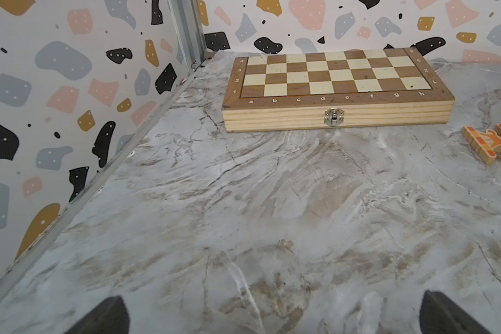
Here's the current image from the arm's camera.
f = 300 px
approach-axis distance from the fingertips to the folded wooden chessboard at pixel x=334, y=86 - 26.1 cm
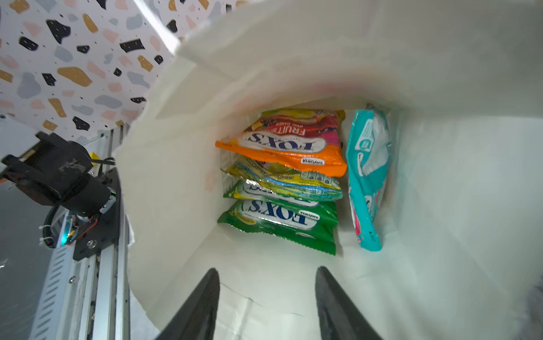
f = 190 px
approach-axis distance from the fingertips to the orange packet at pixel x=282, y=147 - 13.8 cm
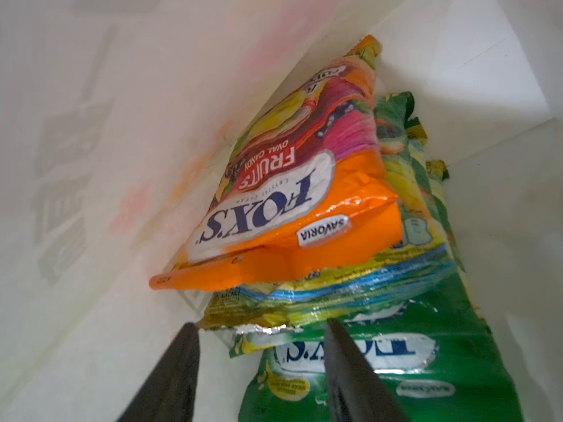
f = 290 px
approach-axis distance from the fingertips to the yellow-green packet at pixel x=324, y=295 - 3.7 cm
